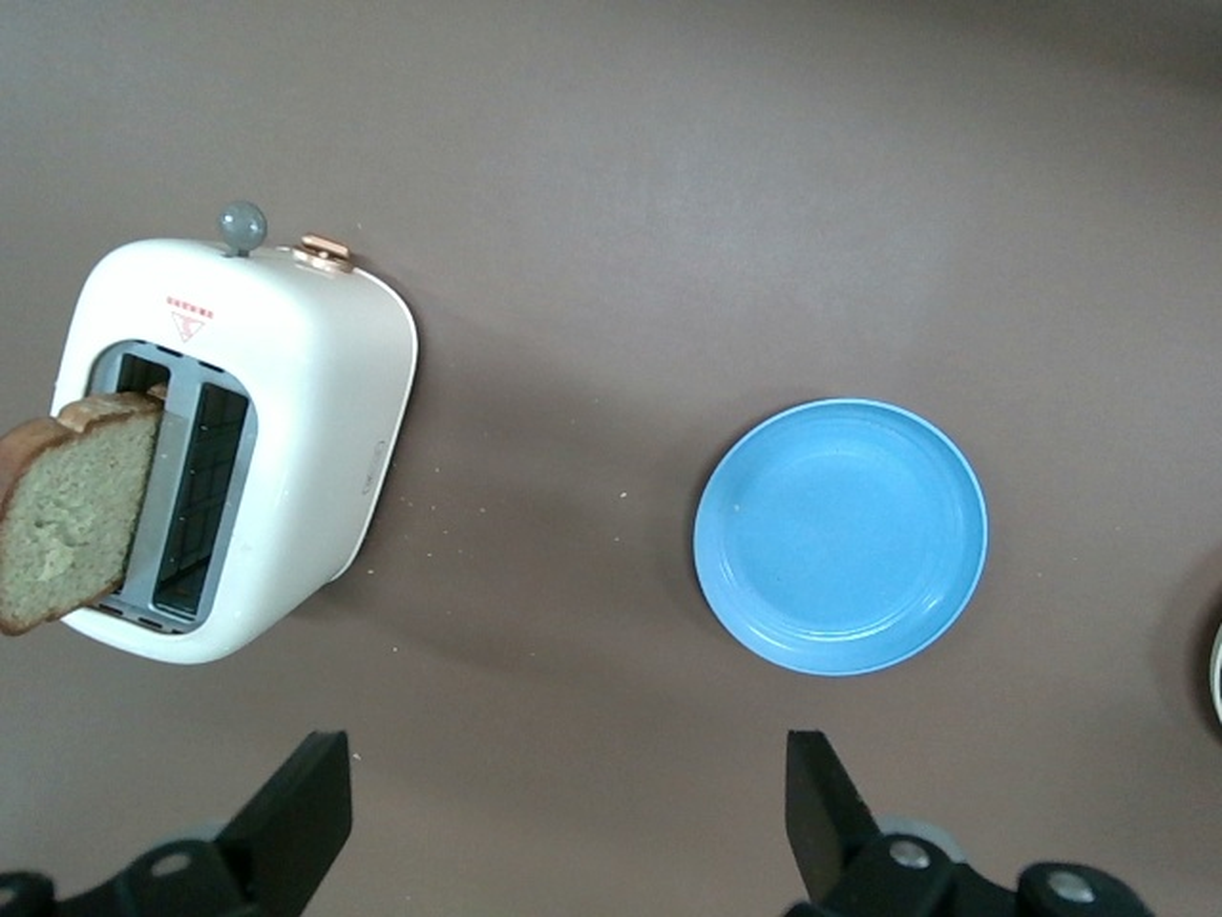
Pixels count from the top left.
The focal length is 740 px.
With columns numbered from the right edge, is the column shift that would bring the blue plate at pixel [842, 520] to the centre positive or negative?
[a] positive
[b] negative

a

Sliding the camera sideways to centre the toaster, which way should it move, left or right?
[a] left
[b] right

a

